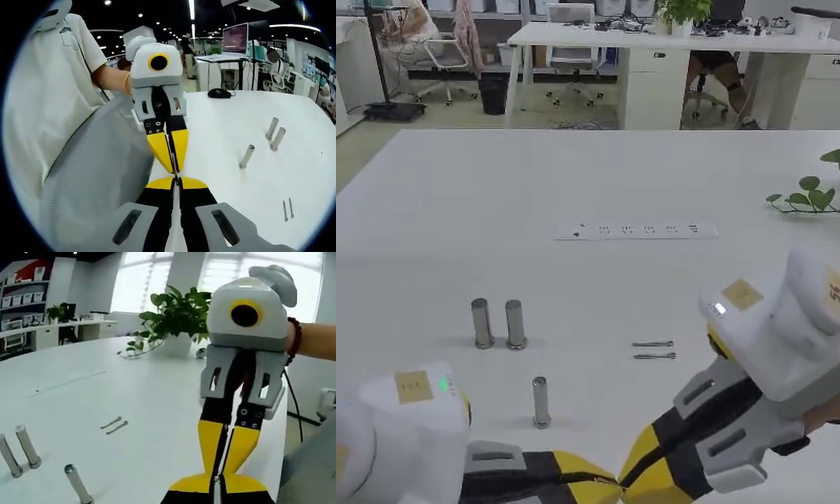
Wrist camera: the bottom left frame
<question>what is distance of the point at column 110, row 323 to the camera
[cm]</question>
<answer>314.8 cm.</answer>
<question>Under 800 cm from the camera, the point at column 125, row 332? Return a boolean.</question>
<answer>True</answer>
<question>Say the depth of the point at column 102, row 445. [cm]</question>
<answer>27.0 cm.</answer>
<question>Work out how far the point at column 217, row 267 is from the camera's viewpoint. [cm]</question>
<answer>228.6 cm.</answer>
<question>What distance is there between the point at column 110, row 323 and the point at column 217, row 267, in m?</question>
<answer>2.077 m.</answer>
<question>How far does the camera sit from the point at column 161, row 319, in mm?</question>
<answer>807 mm.</answer>
